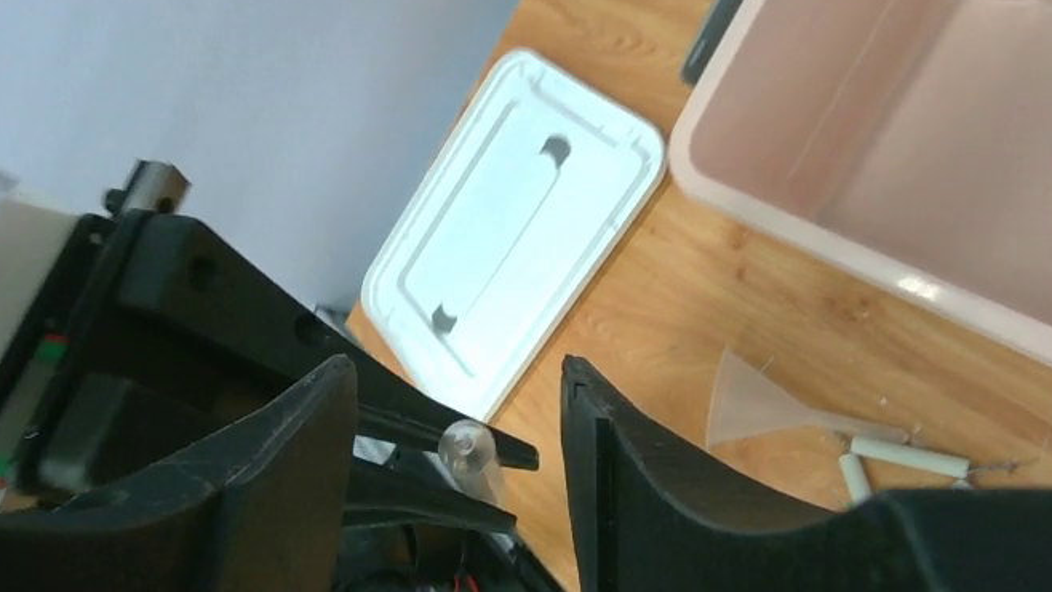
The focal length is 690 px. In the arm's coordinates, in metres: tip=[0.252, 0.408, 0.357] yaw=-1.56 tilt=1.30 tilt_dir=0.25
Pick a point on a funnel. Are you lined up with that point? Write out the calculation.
Funnel: pixel (753, 408)
Spot straight below the gripper: (856, 464)
Error right in the picture: about -0.046 m
Error up in the picture: about 0.032 m
Picture right, in the arm's axes = (cos(yaw), sin(yaw)) = (cos(-1.56), sin(-1.56)) = (0.011, -1.000)
Picture up, in the arm's axes = (-sin(yaw), cos(yaw)) = (1.000, 0.011)
Move = error right * picture right + error up * picture up = -0.046 * (0.011, -1.000) + 0.032 * (1.000, 0.011) = (0.031, 0.046) m
New position = tip + move = (0.252, 0.408) + (0.031, 0.046) = (0.283, 0.454) m
Length of the move = sqrt(0.031^2 + 0.046^2) = 0.055 m
Lined up (within 0.02 m)? 0.055 >= 0.02, so no
